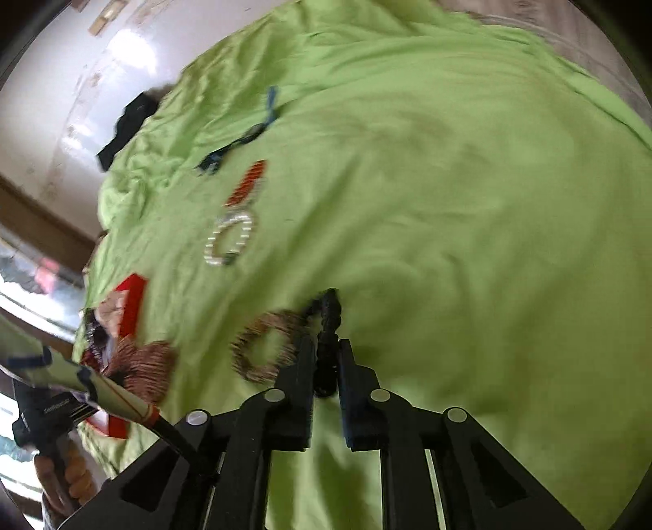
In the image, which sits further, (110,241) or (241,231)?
(110,241)

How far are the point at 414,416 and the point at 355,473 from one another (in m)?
0.061

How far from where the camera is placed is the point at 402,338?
12.0 cm

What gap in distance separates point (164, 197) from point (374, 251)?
556 mm

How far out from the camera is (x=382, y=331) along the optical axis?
127mm

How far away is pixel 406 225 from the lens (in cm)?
14.4

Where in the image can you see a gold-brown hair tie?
[265, 347]

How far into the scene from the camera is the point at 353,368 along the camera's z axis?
0.306ft

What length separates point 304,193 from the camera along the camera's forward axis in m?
0.211

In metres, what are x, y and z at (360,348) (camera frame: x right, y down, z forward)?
(0.021, 0.035, 0.129)

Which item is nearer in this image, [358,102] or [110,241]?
[358,102]

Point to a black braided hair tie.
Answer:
(329,322)

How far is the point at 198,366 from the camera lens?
18.1cm

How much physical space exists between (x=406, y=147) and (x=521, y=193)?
0.094 meters

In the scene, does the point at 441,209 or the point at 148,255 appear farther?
the point at 148,255

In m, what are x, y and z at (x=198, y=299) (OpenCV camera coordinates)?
(-0.128, 0.018, 0.237)

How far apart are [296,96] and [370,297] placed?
14.62 inches

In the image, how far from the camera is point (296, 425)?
6.8cm

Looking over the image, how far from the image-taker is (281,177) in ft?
0.813
